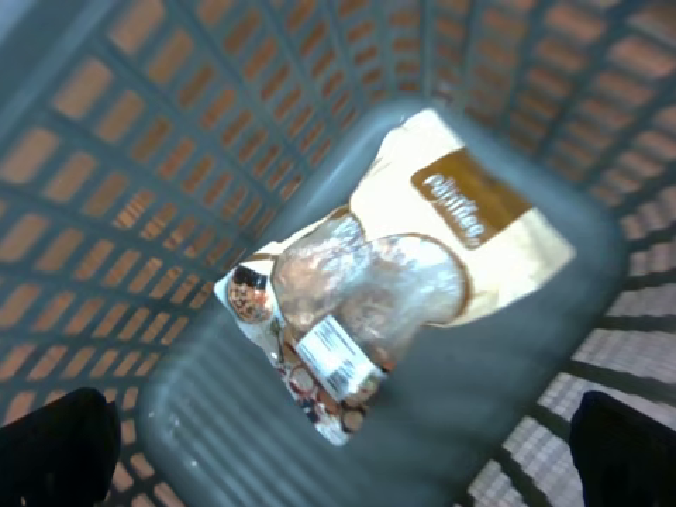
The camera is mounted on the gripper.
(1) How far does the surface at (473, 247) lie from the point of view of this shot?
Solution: Roughly 32.9 centimeters.
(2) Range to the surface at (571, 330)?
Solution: Roughly 31.5 centimeters.
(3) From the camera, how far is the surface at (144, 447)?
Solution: Roughly 35.6 centimeters.
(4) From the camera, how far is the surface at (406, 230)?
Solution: Roughly 33.3 centimeters.
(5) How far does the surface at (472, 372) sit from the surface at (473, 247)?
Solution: Roughly 8.9 centimeters.
